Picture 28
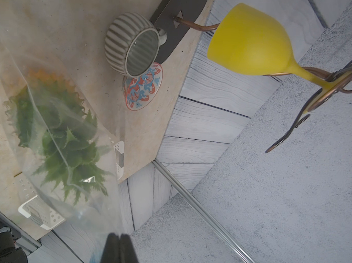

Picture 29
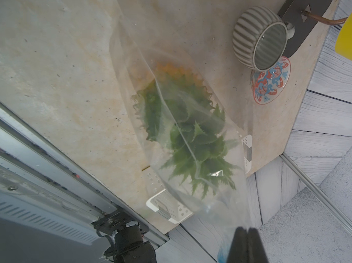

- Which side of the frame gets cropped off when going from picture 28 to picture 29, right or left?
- Right
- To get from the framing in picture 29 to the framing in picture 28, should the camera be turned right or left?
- Right
